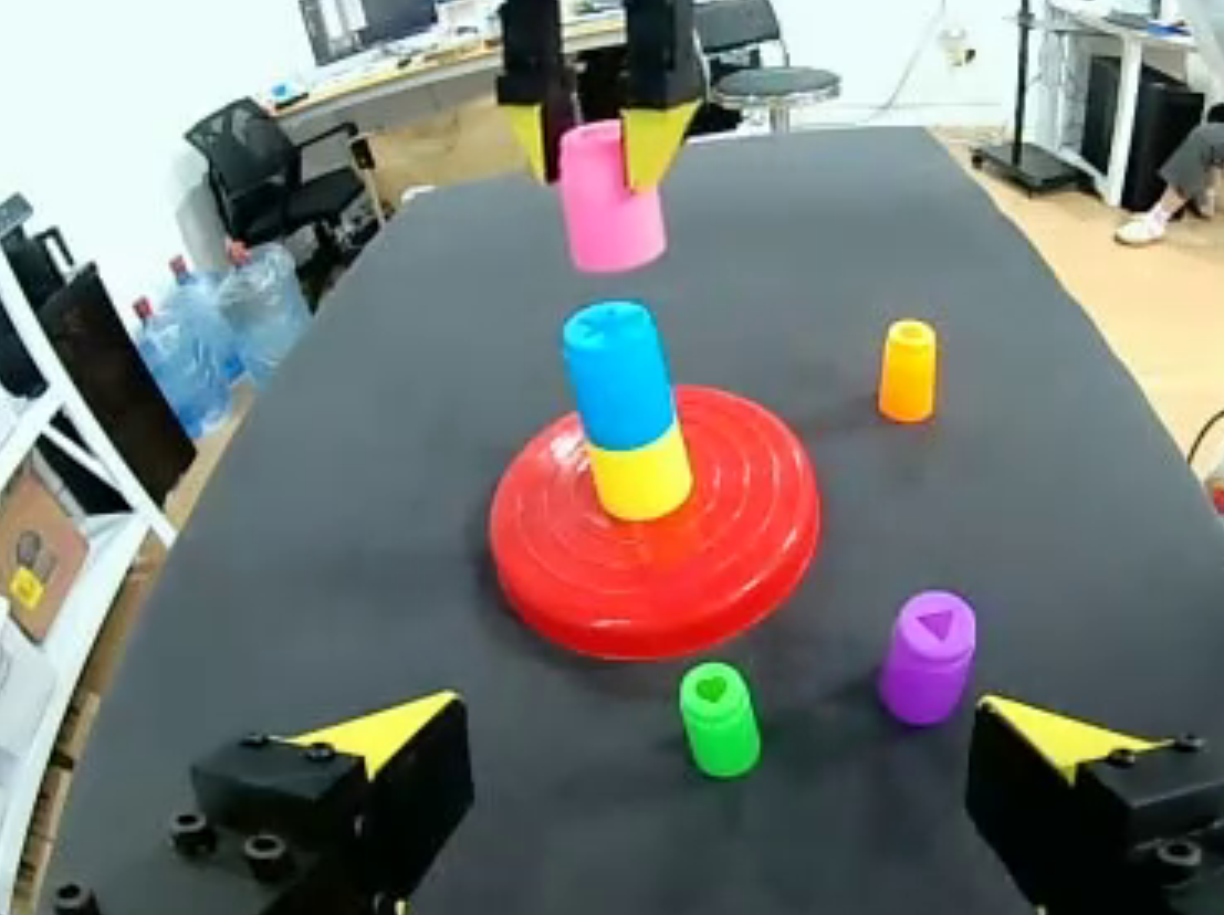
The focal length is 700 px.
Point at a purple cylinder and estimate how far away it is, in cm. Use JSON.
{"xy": [930, 654], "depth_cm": 23.7}
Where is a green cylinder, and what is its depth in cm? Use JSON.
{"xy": [718, 694], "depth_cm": 24.4}
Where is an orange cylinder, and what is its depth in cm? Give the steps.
Position in the image: (907, 346)
Opposite edges: (905, 419), (911, 323)
Span in the image = √((911 - 905)² + (419 - 323)²) = 96 px
Physical span ≈ 5.7 cm
Distance = focal length · physical span / span in the image = 700 · 5.7 / 96 = 41.6 cm
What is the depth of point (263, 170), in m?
1.855
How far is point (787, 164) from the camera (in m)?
0.734
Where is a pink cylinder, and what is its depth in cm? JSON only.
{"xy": [612, 223], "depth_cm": 26.3}
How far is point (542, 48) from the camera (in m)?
0.233
